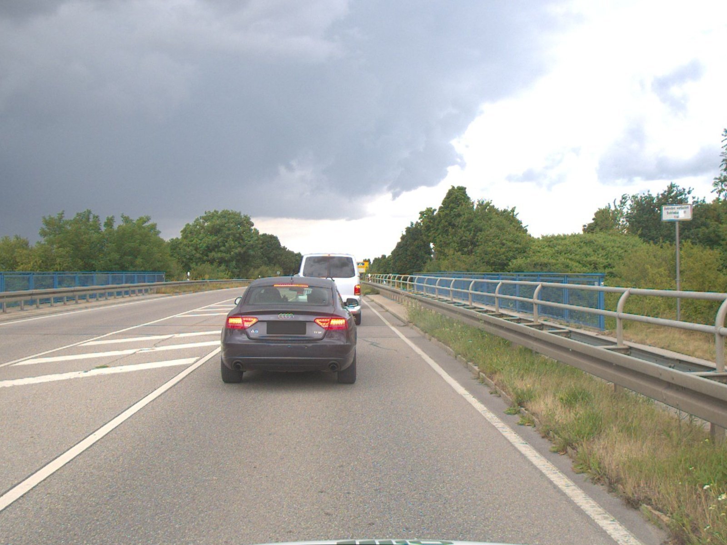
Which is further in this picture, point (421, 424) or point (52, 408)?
point (52, 408)

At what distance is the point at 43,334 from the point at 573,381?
13.3 m

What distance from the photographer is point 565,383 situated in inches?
320

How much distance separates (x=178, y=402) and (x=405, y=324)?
12.7m

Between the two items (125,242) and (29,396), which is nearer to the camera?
(29,396)

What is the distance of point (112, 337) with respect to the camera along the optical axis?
16201mm

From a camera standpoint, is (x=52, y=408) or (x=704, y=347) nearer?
(x=52, y=408)

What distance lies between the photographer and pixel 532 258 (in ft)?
155

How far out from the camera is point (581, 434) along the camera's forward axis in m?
6.18

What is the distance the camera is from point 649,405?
7.06 metres

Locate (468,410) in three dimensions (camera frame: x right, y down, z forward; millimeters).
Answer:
(1146, 1444, 8065)

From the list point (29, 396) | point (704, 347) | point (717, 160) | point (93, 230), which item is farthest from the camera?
point (93, 230)

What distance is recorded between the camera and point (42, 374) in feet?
34.4

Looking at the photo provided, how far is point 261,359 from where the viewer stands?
896 cm

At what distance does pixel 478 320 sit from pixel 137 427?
807 cm

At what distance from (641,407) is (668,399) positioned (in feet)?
3.28

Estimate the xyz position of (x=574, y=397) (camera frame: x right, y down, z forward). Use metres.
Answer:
(2.06, 1.17, 7.23)

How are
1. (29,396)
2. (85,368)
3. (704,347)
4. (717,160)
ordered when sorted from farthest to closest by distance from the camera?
(717,160)
(704,347)
(85,368)
(29,396)

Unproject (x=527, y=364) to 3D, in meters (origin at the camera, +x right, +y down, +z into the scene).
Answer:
(2.09, 1.12, 9.41)

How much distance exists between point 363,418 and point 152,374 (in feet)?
13.8

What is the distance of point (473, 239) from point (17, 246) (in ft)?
98.6

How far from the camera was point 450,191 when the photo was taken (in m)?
55.7

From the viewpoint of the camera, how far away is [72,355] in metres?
12.7
